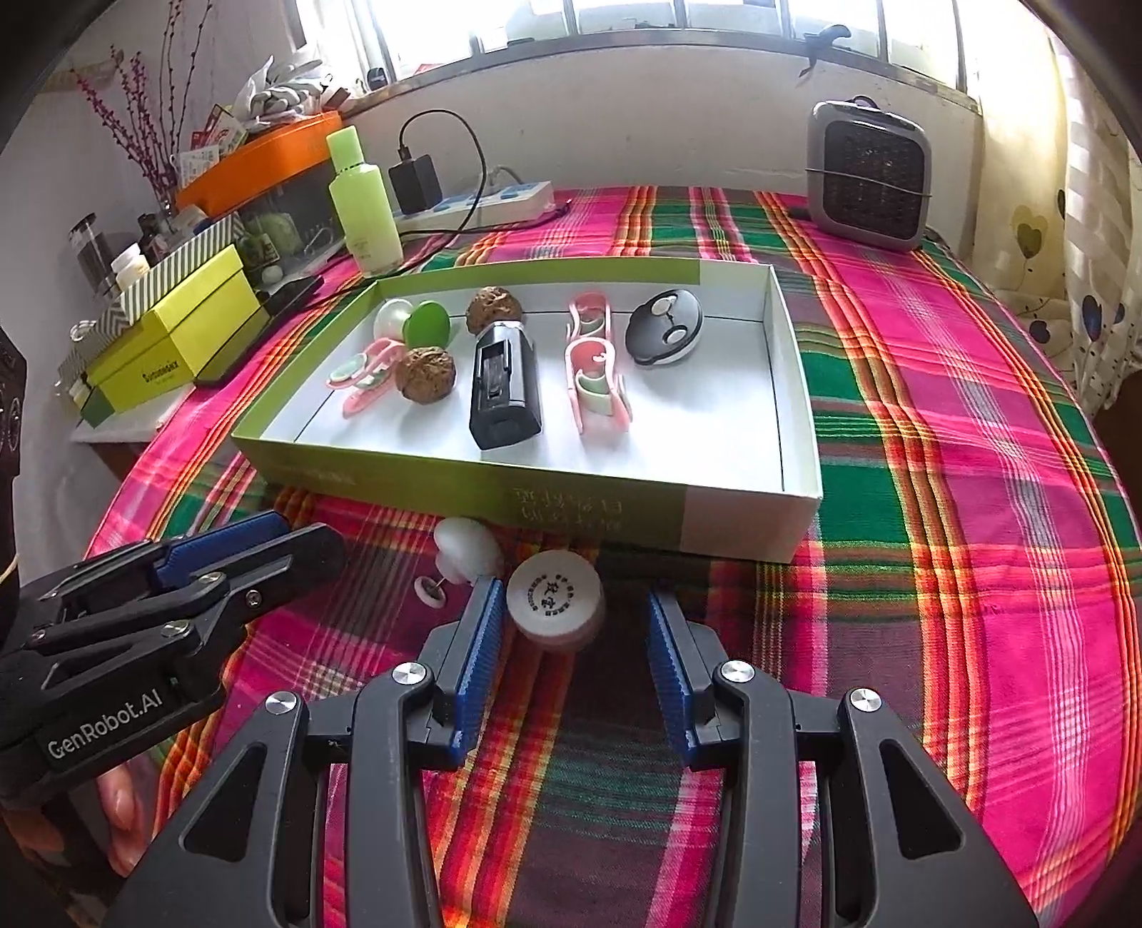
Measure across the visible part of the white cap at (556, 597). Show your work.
Real size ≈ 2.8 cm
Opposite edges: (556, 550), (556, 650)
Apparent size = 650 - 550 = 100 px
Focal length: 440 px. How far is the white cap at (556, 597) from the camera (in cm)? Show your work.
Distance from the camera = focal length * real size / apparent size = 440 * 2.8 / 100 = 12.3 cm
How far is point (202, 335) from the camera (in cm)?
33.3
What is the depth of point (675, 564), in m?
0.136
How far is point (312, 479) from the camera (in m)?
0.169
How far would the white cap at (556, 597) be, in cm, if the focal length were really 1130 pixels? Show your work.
Distance from the camera = focal length * real size / apparent size = 1130 * 2.8 / 100 = 31.6 cm
